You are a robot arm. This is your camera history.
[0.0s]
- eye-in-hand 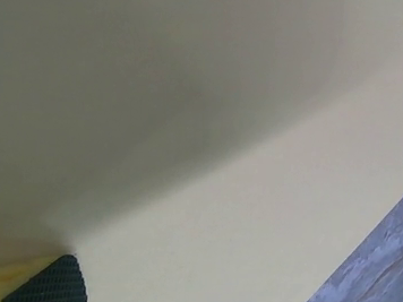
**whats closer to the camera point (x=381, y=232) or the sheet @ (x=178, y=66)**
The sheet @ (x=178, y=66).

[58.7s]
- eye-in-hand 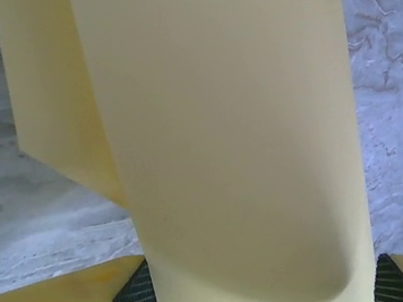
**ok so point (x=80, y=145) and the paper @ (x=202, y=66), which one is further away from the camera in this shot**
Point (x=80, y=145).

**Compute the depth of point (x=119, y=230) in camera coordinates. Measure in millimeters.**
Roughly 127 mm.

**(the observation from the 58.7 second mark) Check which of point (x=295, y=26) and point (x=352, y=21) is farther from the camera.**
Point (x=352, y=21).

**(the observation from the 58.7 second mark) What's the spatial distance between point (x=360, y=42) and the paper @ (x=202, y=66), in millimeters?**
Roughly 122 mm.

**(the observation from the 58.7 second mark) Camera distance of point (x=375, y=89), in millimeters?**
Roughly 196 mm.

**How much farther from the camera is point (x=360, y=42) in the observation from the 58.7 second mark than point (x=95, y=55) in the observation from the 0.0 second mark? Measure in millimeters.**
87 mm.

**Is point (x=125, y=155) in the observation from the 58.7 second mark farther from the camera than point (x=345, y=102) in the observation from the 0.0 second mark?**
No.

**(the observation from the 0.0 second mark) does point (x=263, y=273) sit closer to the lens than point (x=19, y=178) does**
No.

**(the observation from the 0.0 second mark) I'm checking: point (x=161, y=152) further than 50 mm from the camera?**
Yes.

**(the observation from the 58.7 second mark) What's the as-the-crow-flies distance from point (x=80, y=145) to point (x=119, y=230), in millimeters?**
Roughly 39 mm.

